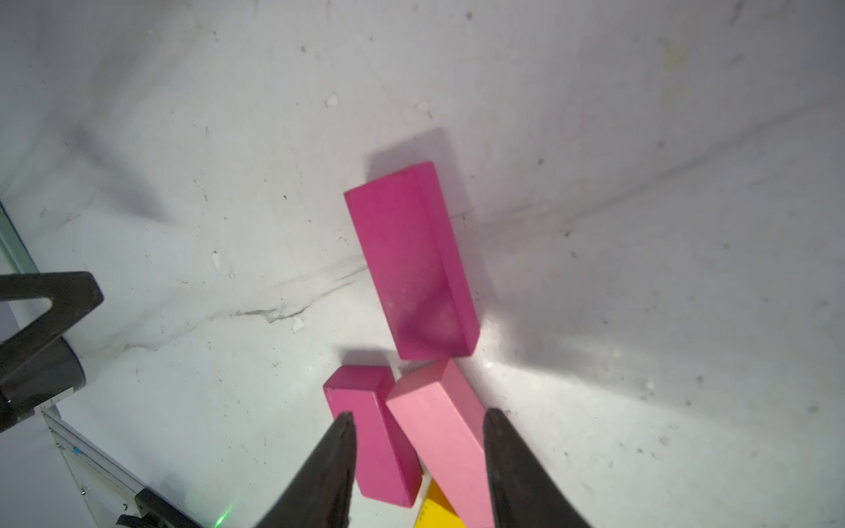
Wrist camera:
the red block at 397,207 est. width: 3.0 centimeters.
object length the red block at 397,207: 5.9 centimeters.
sensor-to-red block at 397,207 distance: 9.0 centimeters.
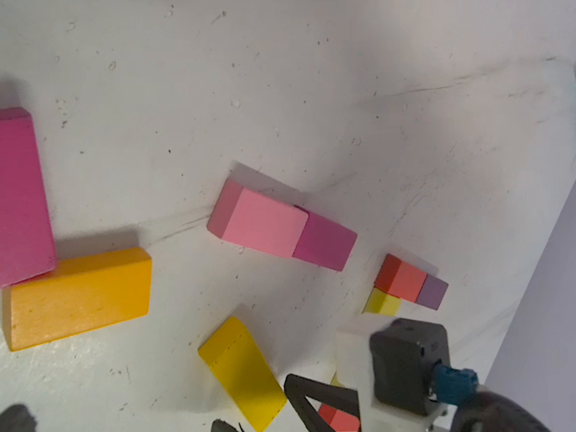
the long yellow block at 94,292 est. width: 3.2 centimeters.
sensor-to-long yellow block at 94,292 distance: 19.5 centimeters.
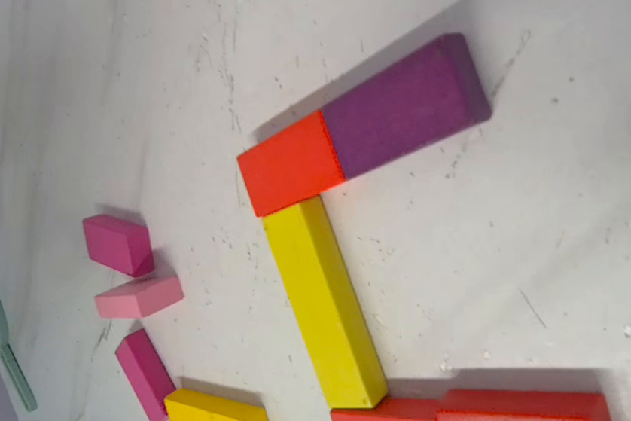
the dark purple block at 410,105 est. width: 2.8 centimeters.
sensor-to-dark purple block at 410,105 distance: 17.3 centimeters.
